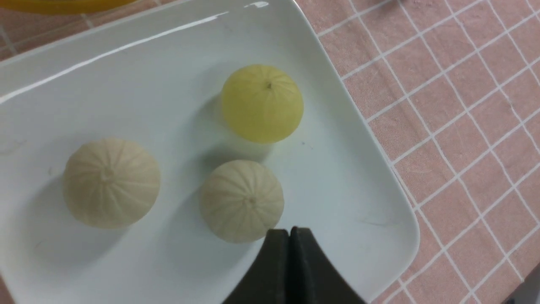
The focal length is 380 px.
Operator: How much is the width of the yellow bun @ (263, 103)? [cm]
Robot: 5.4
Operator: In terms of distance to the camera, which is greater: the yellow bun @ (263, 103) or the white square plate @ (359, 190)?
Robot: white square plate
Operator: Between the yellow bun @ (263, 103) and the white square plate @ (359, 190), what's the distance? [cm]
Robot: 10.1
